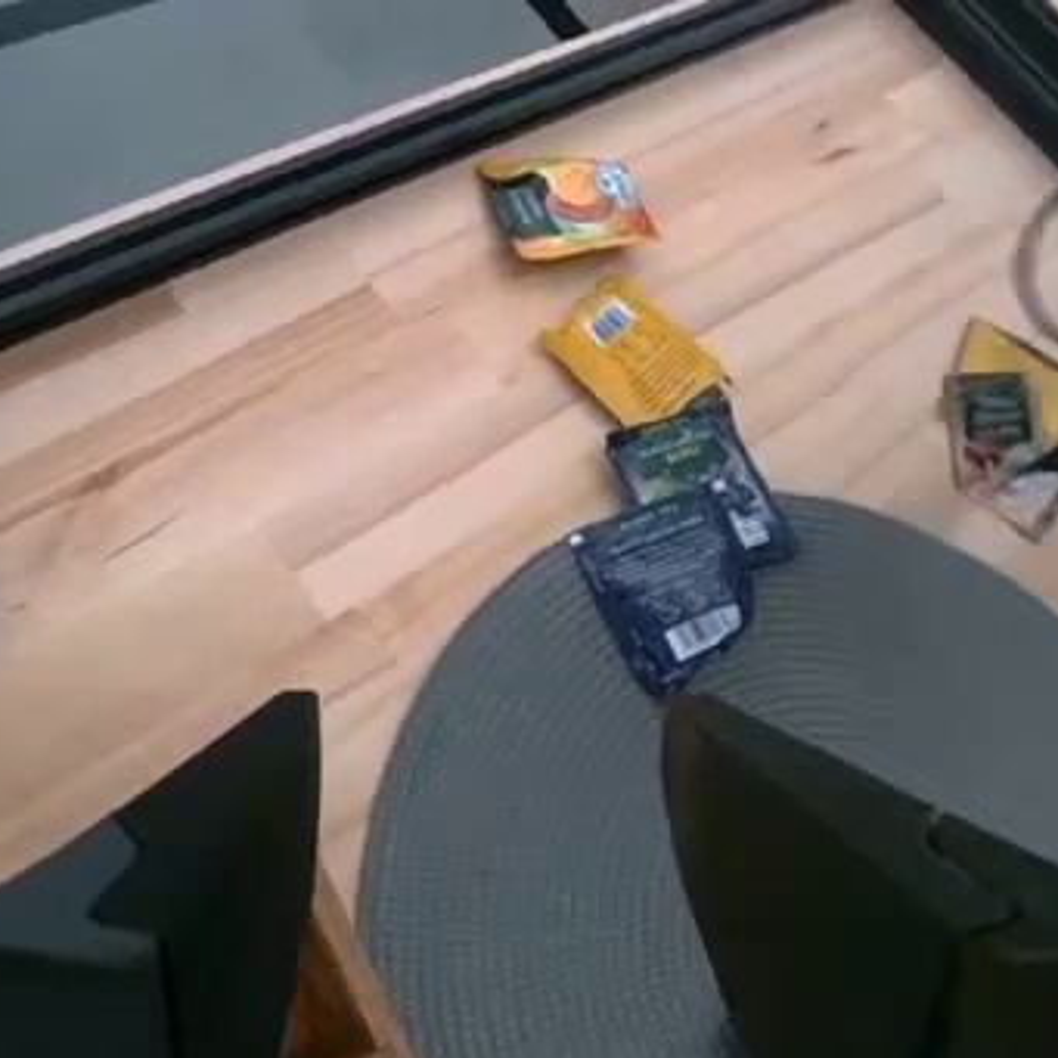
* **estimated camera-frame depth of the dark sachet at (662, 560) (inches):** 15.5
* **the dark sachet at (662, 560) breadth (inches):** 2.4
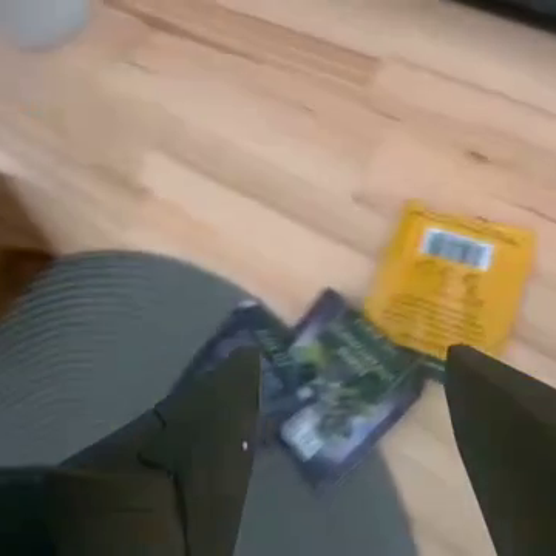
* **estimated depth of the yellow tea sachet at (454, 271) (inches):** 8.9
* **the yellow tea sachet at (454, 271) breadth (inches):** 2.5
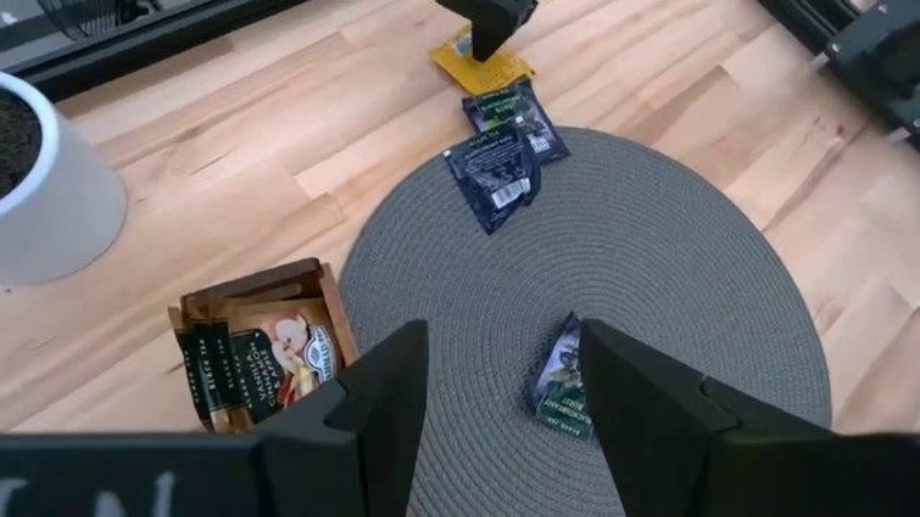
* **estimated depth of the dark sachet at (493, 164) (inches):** 13.7
